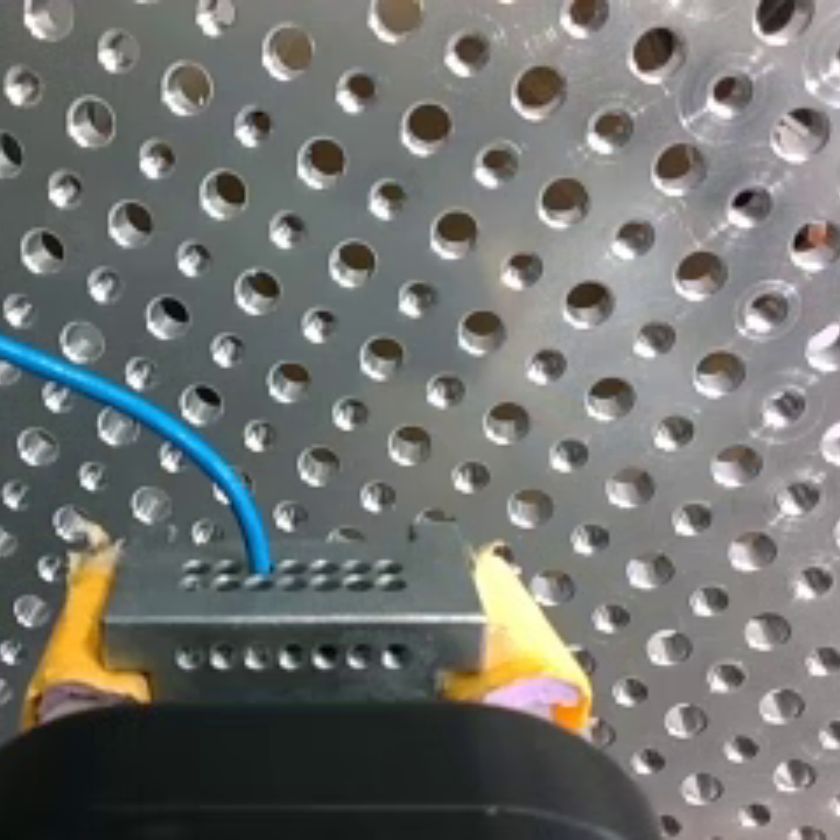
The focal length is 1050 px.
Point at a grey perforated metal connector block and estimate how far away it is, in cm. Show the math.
Location: (344, 628)
Endpoints: (105, 620), (480, 611)
Apparent size = √((480 − 105)² + (620 − 611)²) = 375 px
Actual size ≈ 3.8 cm
Depth = focal length × actual size / apparent size = 1050 × 3.8 / 375 = 10.6 cm
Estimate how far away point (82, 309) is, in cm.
21.8
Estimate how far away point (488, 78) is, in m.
0.186
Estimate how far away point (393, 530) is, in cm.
22.8
